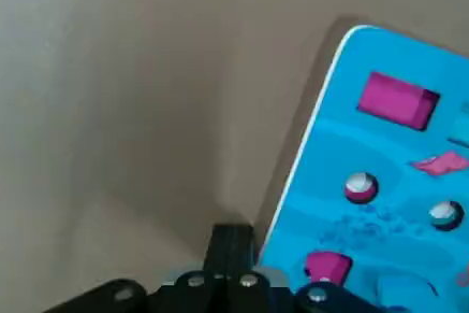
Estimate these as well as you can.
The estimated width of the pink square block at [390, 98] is 14mm.
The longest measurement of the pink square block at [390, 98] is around 24mm.
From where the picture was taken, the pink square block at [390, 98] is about 141mm away.
